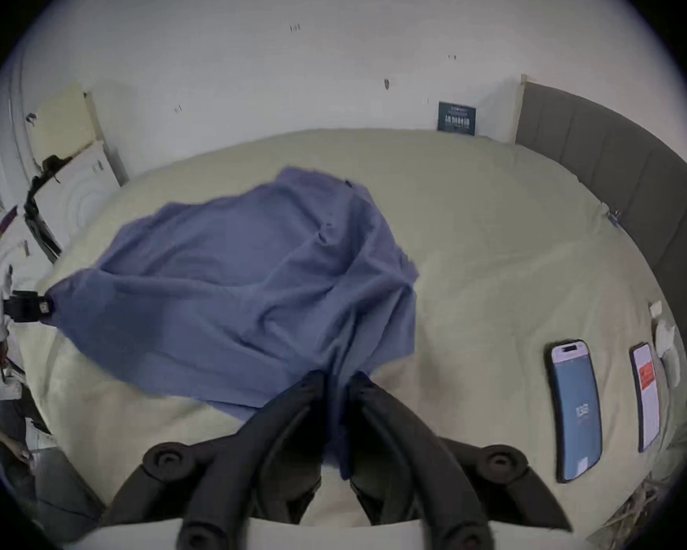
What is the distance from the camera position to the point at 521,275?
0.22 metres

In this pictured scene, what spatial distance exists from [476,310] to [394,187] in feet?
0.84

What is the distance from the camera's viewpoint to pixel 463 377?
0.16 m

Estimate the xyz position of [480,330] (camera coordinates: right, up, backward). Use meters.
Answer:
(0.131, -0.053, -0.184)

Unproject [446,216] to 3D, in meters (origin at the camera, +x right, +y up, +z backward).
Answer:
(0.152, 0.086, -0.299)

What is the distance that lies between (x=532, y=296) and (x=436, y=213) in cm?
17.7

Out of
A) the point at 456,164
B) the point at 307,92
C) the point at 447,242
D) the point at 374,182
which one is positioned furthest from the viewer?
the point at 307,92

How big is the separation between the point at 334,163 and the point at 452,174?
0.846 ft

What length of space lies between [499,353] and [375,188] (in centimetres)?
30.9

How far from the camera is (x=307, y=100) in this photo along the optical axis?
73.6cm

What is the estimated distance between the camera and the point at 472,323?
0.19 meters

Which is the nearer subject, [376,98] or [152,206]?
[152,206]

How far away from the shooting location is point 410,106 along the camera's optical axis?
73.0cm

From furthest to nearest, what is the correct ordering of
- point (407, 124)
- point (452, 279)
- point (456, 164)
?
point (407, 124)
point (456, 164)
point (452, 279)

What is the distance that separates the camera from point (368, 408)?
0.233ft

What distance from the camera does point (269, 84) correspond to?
0.67m

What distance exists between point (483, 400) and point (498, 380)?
0.02 metres

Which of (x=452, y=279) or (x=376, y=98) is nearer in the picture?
(x=452, y=279)

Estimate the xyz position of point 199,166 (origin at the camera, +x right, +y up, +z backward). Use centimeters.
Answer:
(-52.9, 39.9, -64.6)

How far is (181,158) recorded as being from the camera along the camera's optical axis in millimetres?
893

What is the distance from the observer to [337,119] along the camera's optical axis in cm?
79.6

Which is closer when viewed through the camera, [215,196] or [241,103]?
[215,196]

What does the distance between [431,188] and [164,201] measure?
2.106 feet
